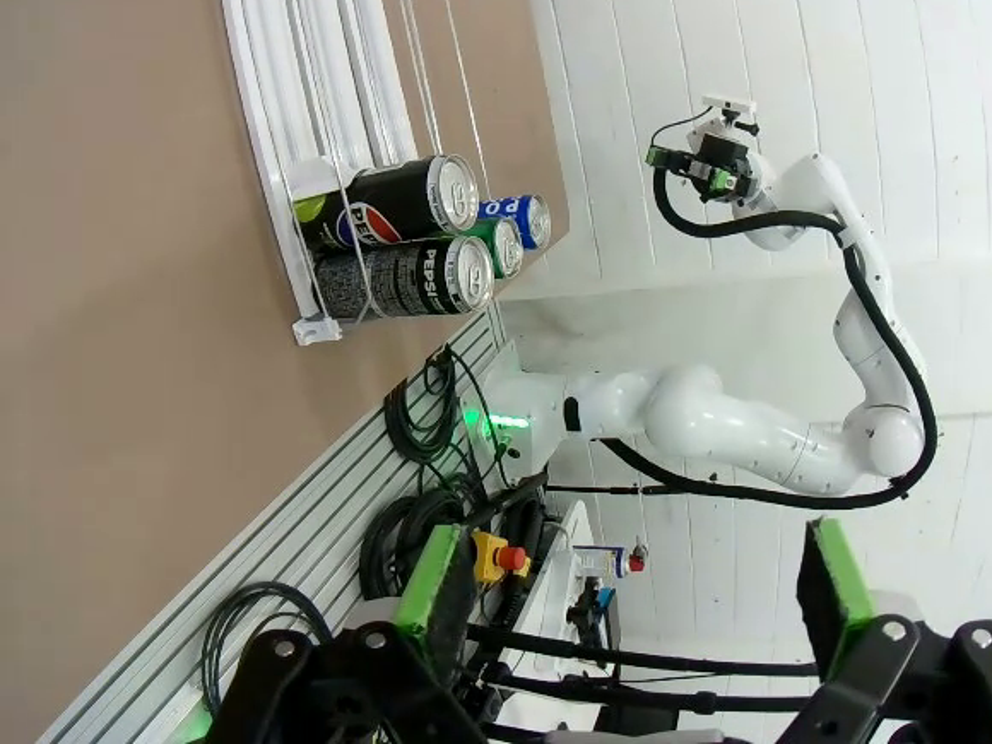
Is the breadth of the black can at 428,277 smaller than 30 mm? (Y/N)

N

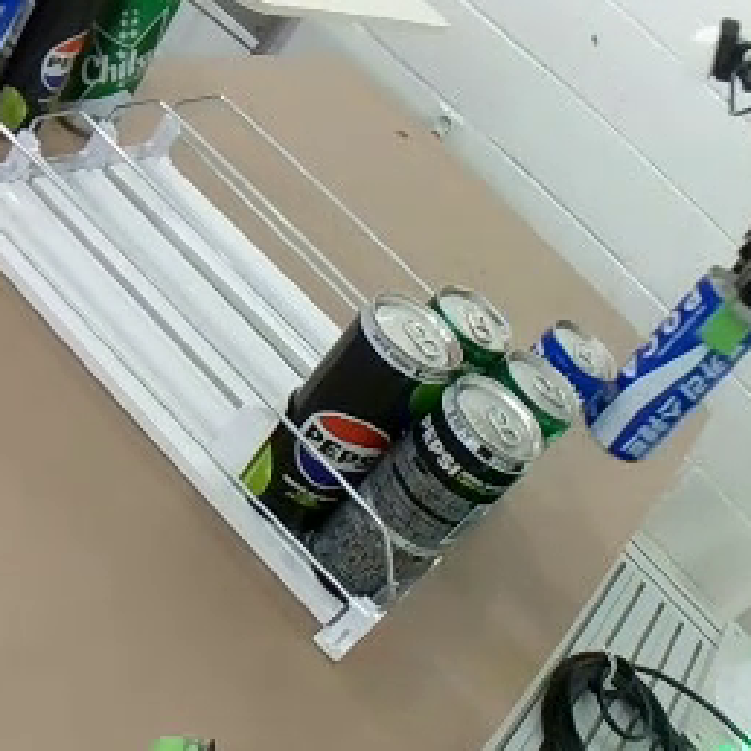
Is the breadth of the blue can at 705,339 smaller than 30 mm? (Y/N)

N

